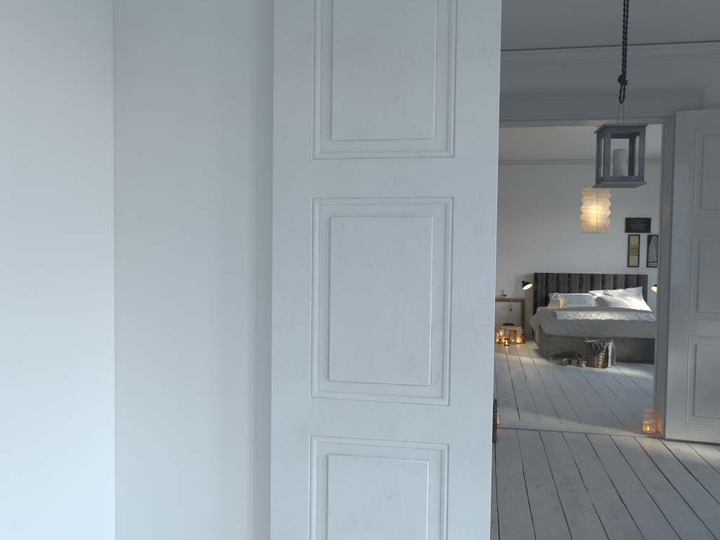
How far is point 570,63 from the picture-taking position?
4.72 m

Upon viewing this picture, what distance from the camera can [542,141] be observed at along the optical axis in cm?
847

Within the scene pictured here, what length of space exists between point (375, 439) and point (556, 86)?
367 cm

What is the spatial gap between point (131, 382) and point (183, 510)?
0.46 metres

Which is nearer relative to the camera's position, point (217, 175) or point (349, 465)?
point (349, 465)

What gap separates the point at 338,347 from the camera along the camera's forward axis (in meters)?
1.92

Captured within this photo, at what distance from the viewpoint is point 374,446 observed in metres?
1.92

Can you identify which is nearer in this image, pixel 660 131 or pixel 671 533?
pixel 671 533

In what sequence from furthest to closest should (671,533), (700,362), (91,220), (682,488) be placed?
(700,362) → (682,488) → (671,533) → (91,220)

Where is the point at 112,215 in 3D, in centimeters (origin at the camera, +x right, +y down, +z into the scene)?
(-81, -18, 212)

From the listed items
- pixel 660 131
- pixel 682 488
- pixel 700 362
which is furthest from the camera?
pixel 660 131

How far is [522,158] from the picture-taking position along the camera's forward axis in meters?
10.0

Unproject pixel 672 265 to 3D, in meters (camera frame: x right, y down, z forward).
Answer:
(2.22, -0.03, 4.55)

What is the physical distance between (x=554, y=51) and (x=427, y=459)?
3.68 m

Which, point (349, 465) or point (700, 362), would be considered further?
point (700, 362)

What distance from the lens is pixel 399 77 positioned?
1.87m

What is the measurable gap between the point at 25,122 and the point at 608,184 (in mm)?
2826

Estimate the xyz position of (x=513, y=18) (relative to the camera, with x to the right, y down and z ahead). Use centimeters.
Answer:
(97, -158, 408)

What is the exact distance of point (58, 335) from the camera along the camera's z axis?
1.86 m

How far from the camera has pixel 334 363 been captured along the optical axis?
6.32ft

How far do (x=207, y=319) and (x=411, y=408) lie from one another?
0.72 metres

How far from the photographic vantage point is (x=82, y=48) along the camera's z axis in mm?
1958

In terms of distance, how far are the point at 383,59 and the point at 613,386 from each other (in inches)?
219
